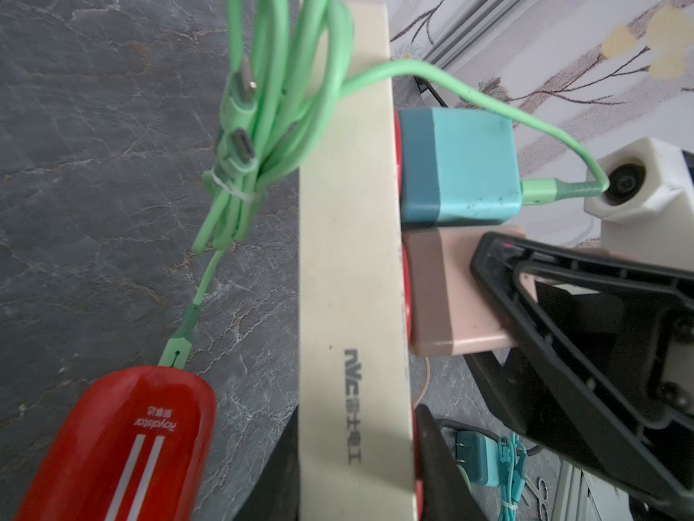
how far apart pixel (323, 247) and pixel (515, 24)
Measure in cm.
Close to 61.4 centimeters.
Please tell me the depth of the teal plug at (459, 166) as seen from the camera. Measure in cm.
9.0 centimeters.
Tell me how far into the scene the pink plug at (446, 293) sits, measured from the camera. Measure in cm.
The camera is 8.1 centimeters from the pink plug at (446, 293).
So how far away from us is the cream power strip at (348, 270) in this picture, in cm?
Its depth is about 6.9 centimeters.
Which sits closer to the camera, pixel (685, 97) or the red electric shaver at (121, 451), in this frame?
the red electric shaver at (121, 451)
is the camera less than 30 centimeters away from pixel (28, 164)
Yes
